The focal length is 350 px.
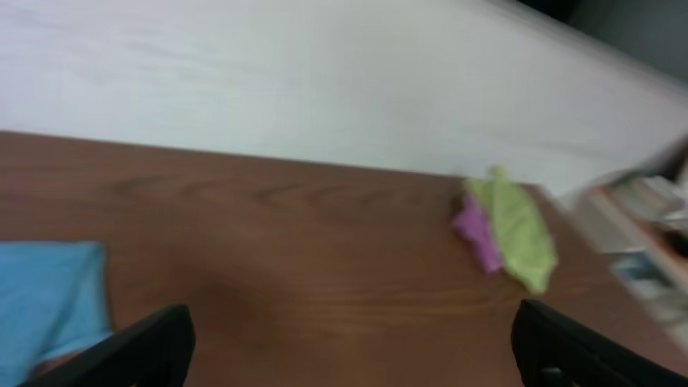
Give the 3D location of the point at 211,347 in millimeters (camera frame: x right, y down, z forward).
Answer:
(-153, 173, 392)

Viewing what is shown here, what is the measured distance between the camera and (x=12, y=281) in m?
0.341

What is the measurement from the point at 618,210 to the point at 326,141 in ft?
3.454

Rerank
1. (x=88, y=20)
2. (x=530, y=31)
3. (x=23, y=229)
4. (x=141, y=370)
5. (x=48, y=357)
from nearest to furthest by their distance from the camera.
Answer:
1. (x=141, y=370)
2. (x=48, y=357)
3. (x=23, y=229)
4. (x=88, y=20)
5. (x=530, y=31)

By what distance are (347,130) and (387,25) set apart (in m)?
0.211

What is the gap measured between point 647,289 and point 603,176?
1.277ft

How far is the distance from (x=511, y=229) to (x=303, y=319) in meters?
0.471

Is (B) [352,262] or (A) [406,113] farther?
(A) [406,113]

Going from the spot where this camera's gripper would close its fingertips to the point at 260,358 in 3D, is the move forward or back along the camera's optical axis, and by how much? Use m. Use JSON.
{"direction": "forward", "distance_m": 0.309}

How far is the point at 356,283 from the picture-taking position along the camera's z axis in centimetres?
53.3

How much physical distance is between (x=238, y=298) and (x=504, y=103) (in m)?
0.711

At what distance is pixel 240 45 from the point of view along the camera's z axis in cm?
53.7

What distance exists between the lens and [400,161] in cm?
82.7

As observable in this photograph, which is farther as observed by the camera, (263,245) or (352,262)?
(352,262)

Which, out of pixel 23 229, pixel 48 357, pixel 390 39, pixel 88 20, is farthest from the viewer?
pixel 390 39

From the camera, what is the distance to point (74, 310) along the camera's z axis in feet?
1.152

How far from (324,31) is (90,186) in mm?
414

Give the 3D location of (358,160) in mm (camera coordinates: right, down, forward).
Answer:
(26, -75, 780)

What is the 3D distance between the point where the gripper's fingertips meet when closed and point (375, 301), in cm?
44.8

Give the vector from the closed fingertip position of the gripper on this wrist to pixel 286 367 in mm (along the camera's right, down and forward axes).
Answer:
(-70, 170, 313)

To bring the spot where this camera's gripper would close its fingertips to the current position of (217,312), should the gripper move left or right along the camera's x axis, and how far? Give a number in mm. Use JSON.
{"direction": "left", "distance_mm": 156}

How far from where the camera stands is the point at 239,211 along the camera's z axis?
1.788 feet

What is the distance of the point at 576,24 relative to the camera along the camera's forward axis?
720 mm

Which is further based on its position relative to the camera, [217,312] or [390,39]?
[390,39]

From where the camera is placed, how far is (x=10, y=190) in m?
0.429

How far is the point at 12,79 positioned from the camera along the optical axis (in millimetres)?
468

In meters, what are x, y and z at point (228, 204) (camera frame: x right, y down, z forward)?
(-0.185, 0.016, 0.545)
